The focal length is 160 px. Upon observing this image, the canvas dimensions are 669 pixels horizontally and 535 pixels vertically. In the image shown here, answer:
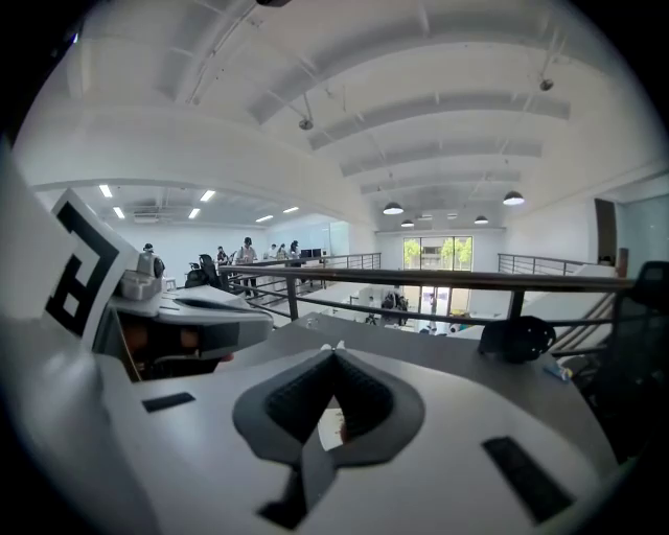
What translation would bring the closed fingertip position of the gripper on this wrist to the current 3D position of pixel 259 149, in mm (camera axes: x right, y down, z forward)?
(-1301, -2092, 2064)

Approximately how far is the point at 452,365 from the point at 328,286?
4.02 meters

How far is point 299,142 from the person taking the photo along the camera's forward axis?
2820 millimetres

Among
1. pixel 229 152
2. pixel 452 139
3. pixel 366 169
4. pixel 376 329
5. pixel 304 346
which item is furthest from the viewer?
pixel 366 169

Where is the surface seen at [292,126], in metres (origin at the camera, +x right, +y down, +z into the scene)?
(-0.834, -2.698, 2.340)

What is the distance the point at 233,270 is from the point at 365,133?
11.753 feet

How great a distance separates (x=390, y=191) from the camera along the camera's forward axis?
16.620ft

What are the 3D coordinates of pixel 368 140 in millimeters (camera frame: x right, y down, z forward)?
(732, -2891, 2940)

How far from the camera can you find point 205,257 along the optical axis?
2.01 m

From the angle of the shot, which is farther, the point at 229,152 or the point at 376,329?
the point at 229,152

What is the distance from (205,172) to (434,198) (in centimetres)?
641.7

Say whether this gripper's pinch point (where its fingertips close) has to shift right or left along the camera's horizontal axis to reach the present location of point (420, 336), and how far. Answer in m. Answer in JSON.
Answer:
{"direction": "right", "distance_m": 0.382}

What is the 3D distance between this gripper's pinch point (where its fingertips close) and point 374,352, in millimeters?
530

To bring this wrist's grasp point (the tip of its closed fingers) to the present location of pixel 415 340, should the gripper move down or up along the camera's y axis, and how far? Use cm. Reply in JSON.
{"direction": "down", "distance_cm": 25.3}

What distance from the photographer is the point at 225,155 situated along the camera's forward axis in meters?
1.72

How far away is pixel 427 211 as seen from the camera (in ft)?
17.27

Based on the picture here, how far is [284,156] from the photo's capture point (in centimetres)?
263.5

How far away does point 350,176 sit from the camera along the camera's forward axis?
4208 millimetres

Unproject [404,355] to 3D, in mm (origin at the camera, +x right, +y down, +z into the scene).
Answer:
(247, 317, 503)

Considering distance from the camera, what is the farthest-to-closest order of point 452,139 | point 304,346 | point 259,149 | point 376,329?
1. point 452,139
2. point 259,149
3. point 376,329
4. point 304,346

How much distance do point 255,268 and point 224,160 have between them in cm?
179.4

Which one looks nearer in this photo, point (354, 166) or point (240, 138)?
point (240, 138)

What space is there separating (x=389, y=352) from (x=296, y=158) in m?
3.69

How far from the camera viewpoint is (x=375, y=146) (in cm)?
312.9

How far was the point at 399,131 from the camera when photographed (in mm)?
2560

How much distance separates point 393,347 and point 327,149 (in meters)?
4.21

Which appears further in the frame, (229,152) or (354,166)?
(354,166)
